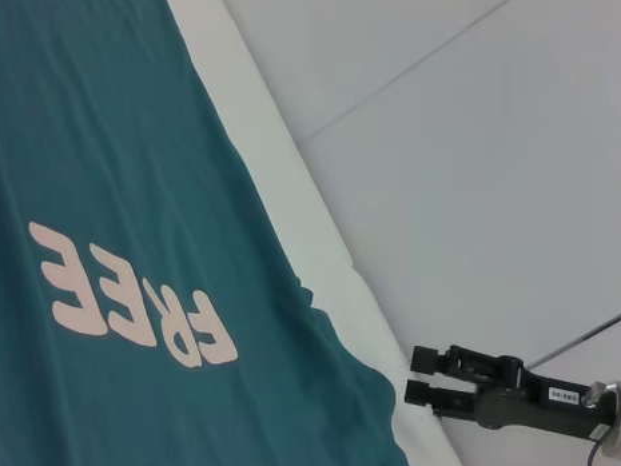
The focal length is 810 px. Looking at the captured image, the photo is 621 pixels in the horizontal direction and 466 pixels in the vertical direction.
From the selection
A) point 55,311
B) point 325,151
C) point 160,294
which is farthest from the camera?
point 325,151

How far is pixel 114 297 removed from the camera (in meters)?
0.38

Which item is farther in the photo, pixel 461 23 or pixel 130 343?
pixel 461 23

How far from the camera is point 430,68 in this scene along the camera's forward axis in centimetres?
99.0

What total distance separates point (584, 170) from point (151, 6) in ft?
1.57

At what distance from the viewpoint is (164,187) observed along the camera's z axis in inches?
20.50

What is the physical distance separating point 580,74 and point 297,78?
0.35m

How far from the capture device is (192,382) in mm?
404

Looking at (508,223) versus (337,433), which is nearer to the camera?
(337,433)

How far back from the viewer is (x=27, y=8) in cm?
48.6

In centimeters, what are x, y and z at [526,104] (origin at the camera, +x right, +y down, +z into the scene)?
(24.1, -14.3, 93.0)

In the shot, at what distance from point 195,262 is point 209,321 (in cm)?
4.7

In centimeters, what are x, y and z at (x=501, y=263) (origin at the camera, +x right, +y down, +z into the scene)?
(20.8, 3.4, 89.6)

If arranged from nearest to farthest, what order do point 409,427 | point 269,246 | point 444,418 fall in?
point 269,246 → point 409,427 → point 444,418

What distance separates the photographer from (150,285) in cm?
42.4

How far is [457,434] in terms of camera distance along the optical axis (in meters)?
0.86

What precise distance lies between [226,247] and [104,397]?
24.0 cm

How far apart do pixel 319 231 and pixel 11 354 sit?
0.61 metres

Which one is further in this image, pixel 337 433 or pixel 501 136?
pixel 501 136

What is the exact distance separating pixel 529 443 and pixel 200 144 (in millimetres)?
463

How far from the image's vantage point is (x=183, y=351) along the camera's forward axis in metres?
0.41

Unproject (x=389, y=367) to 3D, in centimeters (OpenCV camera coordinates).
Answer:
(7.8, 13.4, 80.4)

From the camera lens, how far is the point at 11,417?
266mm
